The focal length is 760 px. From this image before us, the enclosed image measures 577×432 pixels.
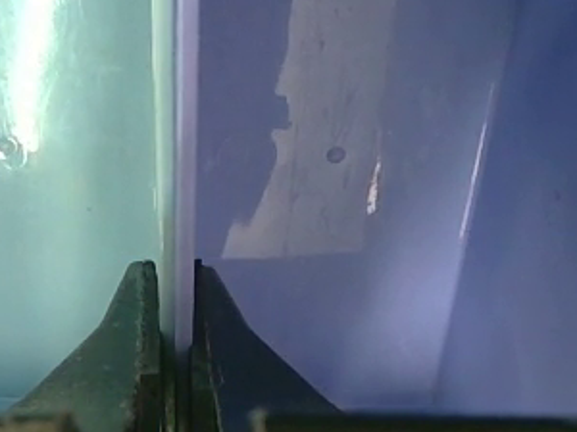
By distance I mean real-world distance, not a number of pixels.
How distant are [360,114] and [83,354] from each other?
0.10 m

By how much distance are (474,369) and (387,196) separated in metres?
0.05

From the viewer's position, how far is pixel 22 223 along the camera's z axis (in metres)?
0.18

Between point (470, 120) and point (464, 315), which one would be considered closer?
point (470, 120)

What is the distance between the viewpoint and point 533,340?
0.589ft

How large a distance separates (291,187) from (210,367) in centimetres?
9.6

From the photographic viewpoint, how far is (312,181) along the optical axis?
184 millimetres

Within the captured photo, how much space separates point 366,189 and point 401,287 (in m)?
0.03

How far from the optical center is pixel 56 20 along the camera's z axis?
6.10 inches

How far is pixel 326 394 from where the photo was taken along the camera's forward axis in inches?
8.74

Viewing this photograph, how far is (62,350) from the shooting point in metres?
0.20

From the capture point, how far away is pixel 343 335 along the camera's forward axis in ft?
0.69

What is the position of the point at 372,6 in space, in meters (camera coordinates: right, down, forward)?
(0.018, -0.045, 0.163)

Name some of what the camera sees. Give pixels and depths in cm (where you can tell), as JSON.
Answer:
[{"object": "dividing wall", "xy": [170, 2]}, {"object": "purple bin", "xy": [429, 98], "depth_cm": 17.7}]

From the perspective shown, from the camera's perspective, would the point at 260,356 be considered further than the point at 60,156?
No

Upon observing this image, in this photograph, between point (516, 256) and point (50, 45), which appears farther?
point (516, 256)

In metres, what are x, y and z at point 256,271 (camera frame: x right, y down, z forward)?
(-0.009, 0.014, 0.196)

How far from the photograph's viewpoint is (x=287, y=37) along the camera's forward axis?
0.539ft
